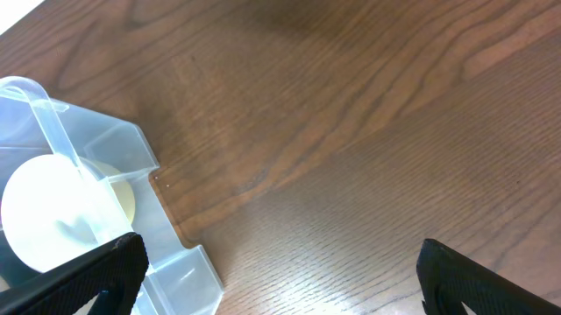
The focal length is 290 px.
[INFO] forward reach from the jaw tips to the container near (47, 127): 4.9 in
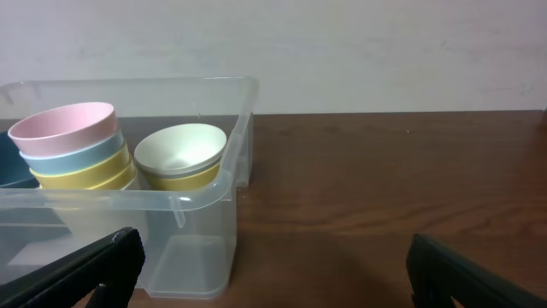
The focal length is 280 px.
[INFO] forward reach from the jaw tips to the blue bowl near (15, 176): 9.0 in
